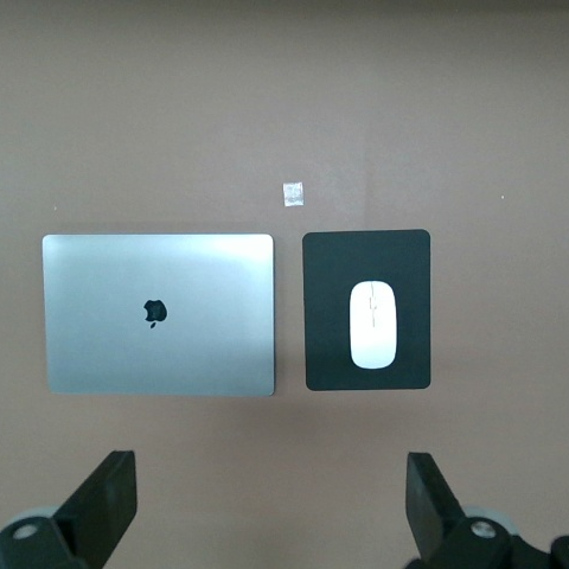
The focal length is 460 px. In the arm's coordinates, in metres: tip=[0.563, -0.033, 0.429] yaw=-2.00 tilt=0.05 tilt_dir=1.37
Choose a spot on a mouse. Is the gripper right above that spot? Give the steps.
Mouse: at (372, 296)
Spot straight below the gripper: (311, 303)
Offset right in the image: about 0.079 m
Offset up in the image: about 0.008 m
Image right, in the arm's axes = (cos(yaw), sin(yaw)) = (cos(-2.00), sin(-2.00)) = (-0.416, -0.909)
Image up, in the arm's axes = (-sin(yaw), cos(yaw)) = (0.909, -0.416)
Move = offset right * image right + offset up * image up = 0.079 * (-0.416, -0.909) + 0.008 * (0.909, -0.416) = (-0.026, -0.075) m
Goal = tip + move = (0.563, -0.033) + (-0.026, -0.075) = (0.537, -0.108) m
Distance to move = sqrt((-0.026)^2 + (-0.075)^2) = 0.079 m
Lined up (within 0.02 m)? 0.079 >= 0.02, so no
